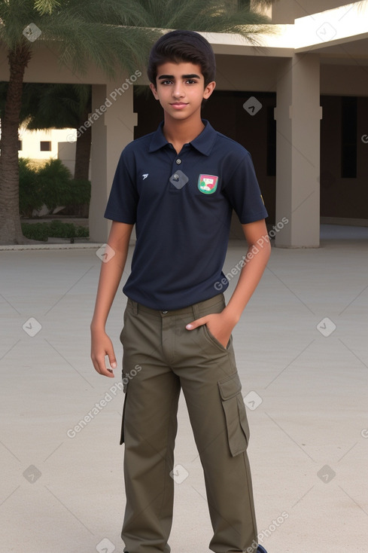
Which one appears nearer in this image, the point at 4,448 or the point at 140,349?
the point at 140,349

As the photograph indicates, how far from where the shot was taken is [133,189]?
304cm

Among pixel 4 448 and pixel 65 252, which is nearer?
pixel 4 448

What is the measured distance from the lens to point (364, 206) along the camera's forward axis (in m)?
29.3

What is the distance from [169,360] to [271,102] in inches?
1072

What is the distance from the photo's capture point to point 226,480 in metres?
2.98

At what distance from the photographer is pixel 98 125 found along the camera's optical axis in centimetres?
1948

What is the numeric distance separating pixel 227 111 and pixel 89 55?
12.6 meters

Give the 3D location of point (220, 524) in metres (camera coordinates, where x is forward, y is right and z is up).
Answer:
(3.02, 0.12, -0.82)

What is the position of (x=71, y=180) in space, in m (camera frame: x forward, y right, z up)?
(28.34, -3.50, 2.99)

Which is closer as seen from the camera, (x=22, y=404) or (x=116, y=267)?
(x=116, y=267)

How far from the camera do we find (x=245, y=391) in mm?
6160

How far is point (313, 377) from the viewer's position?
665cm

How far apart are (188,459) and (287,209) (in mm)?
15224

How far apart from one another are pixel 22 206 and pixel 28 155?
69.3ft

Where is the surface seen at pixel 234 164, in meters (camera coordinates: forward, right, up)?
(2.94, 0.16, 0.36)

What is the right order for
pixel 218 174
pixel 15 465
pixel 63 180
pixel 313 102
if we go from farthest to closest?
1. pixel 63 180
2. pixel 313 102
3. pixel 15 465
4. pixel 218 174

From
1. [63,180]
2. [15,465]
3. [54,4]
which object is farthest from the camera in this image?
[63,180]

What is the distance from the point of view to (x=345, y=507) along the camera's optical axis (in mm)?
3955

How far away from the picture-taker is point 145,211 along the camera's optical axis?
9.72 feet

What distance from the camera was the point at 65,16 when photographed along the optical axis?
53.6 ft

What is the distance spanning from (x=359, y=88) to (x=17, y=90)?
8.53 meters

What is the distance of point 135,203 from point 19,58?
49.9ft
